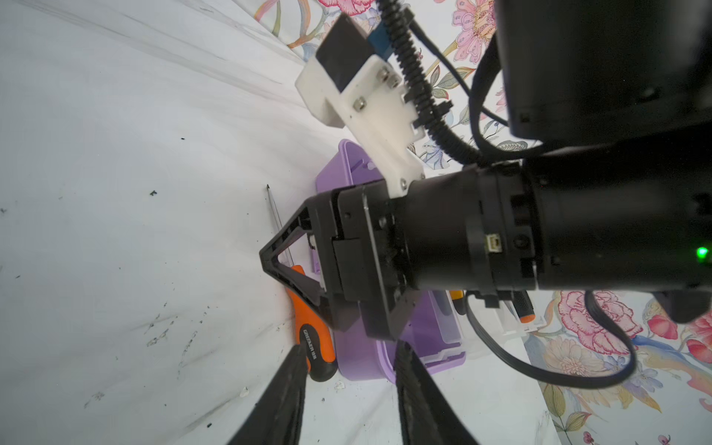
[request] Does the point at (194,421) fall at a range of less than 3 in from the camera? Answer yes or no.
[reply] No
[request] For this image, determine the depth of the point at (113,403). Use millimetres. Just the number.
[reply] 149
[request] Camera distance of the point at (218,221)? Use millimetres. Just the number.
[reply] 242
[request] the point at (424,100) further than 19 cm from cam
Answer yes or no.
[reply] No
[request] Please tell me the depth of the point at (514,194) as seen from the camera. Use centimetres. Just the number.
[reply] 9.9
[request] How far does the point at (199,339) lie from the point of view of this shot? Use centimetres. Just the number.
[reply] 19.1
